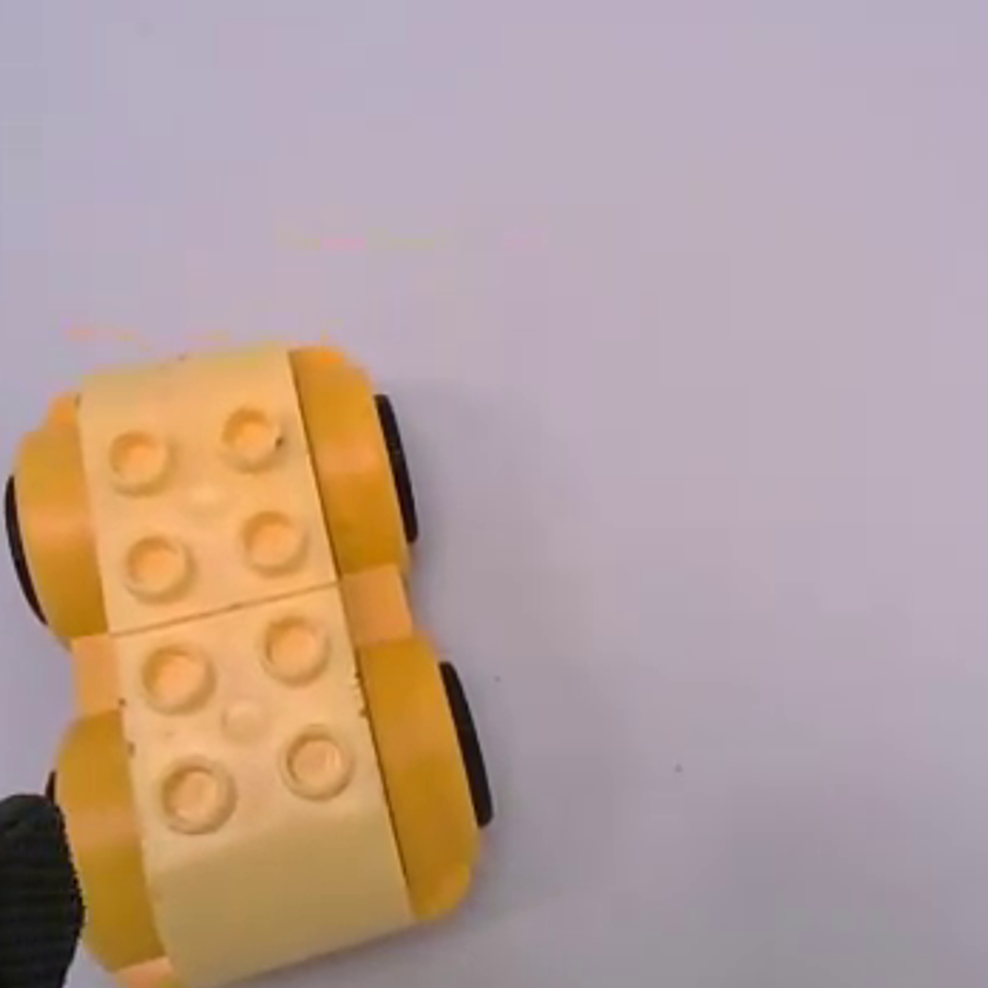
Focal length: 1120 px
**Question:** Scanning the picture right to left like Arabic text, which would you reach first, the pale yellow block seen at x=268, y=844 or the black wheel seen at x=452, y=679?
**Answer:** the black wheel

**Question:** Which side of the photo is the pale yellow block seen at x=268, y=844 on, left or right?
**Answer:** left

